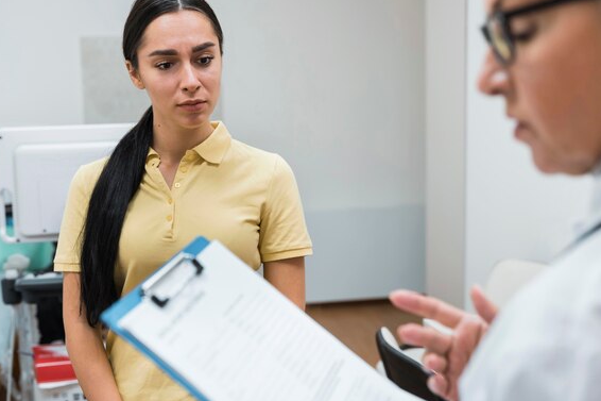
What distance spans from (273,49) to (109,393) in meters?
3.43

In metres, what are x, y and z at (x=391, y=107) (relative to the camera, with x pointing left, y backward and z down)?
(-0.60, -4.70, -0.61)

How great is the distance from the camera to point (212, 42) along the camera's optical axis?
1456 mm

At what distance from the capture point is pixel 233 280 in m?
1.03

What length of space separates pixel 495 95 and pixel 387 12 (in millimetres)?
4189

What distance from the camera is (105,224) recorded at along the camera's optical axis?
1390 millimetres

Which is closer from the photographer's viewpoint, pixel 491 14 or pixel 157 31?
pixel 491 14

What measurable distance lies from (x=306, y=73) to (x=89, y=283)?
3.35 metres

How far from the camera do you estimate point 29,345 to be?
2.56 m

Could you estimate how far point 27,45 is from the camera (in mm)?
4347

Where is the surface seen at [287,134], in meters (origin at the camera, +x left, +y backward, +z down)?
(0.09, -4.60, -0.43)

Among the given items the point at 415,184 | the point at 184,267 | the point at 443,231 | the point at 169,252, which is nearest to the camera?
the point at 184,267

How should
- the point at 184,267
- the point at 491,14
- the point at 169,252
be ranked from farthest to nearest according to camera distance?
the point at 169,252 > the point at 184,267 > the point at 491,14

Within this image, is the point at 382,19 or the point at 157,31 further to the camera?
the point at 382,19

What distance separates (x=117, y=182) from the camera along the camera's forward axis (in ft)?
4.69

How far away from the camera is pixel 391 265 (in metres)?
4.84

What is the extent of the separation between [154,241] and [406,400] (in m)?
0.61

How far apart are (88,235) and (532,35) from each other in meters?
1.05

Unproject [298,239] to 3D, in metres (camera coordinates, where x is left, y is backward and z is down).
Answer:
(0.00, -1.45, 0.08)

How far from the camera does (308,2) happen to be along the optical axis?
4554 mm

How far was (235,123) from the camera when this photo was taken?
179 inches

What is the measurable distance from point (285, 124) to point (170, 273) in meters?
3.68
